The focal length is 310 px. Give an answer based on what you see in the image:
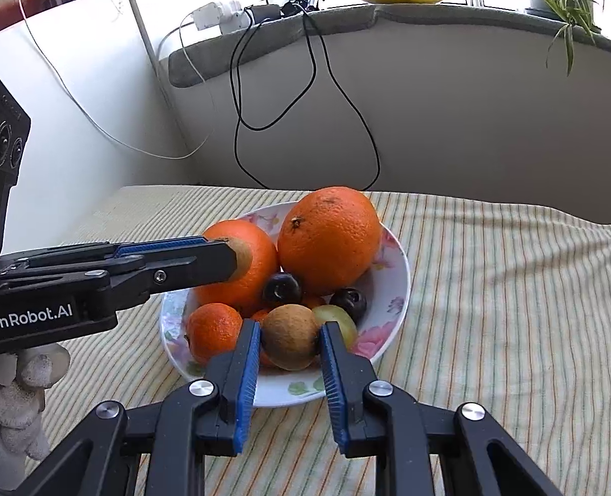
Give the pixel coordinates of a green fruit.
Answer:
(342, 321)

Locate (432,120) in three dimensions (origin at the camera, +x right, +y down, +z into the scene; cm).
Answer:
(19.6, -19.5, 41.7)

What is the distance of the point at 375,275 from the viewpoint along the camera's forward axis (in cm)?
20.8

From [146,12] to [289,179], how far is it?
493 mm

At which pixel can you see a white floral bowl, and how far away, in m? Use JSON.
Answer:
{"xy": [389, 331], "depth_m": 0.161}

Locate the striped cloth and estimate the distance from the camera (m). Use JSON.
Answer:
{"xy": [510, 336], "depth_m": 0.168}

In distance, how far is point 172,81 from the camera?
0.513 metres

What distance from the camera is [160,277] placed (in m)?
0.110

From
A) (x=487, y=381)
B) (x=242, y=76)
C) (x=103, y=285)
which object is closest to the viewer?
(x=103, y=285)

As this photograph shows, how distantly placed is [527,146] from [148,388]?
56.2cm

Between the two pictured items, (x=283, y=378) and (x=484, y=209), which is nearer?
(x=283, y=378)

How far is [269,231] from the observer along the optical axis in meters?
0.268

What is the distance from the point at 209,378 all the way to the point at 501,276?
0.218 metres

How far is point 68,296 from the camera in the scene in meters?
0.069

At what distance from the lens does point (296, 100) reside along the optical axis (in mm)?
470

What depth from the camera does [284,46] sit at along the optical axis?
0.411 metres

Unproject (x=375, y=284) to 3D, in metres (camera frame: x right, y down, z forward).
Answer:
(0.047, 0.024, 0.203)

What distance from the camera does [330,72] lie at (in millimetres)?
420

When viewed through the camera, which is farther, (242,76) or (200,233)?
(242,76)

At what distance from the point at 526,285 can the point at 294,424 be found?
0.639ft
